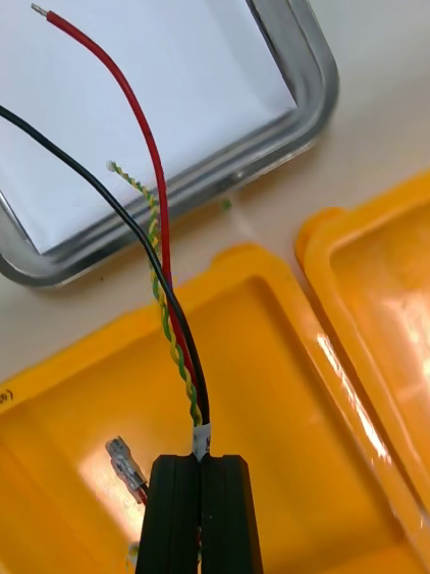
The range from the camera to the spot at (260, 36) is 25.4 cm.
The spot at (342, 512) and the spot at (30, 259) are 34.1 cm apart.
The spot at (321, 428) appears at a camera distance of 34.1 cm.
The image puts the spot at (342, 512) at a depth of 36.6 cm.
The estimated depth of the spot at (420, 300) from the camera is 30.8 cm.
